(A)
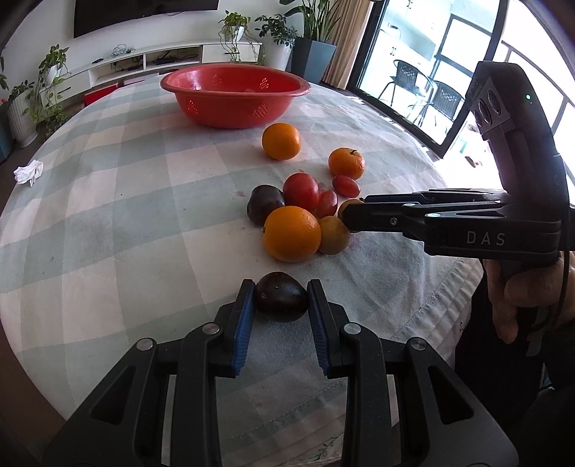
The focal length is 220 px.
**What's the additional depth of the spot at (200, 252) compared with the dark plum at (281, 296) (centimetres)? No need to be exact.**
about 3 cm

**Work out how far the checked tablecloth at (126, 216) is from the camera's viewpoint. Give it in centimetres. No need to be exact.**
about 14 cm

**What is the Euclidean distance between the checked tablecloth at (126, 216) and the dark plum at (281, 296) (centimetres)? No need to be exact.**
about 13 cm

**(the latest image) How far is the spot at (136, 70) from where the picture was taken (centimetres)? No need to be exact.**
about 120 cm

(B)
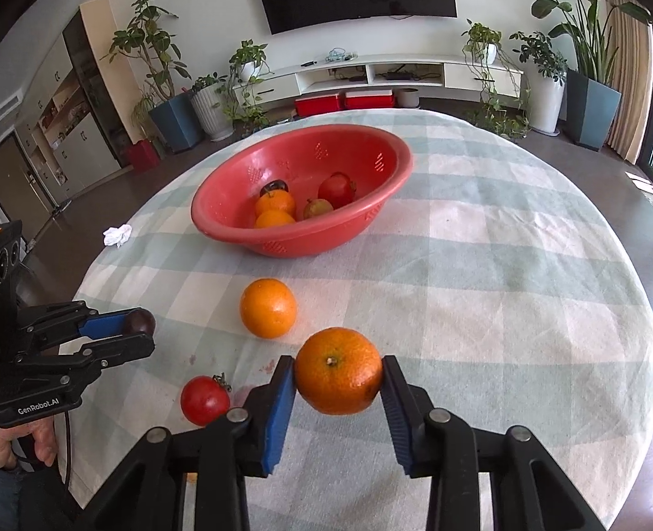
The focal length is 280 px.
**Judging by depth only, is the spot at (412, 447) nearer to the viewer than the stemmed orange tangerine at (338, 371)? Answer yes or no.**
yes

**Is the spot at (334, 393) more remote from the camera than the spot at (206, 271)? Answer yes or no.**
no

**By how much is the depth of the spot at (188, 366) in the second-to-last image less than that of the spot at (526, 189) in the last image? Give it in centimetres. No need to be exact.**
19 cm

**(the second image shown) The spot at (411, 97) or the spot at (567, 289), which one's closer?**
the spot at (567, 289)

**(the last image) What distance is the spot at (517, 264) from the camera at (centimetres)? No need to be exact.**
about 18 cm

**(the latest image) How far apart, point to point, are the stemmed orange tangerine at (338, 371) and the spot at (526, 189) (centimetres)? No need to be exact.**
about 29 cm

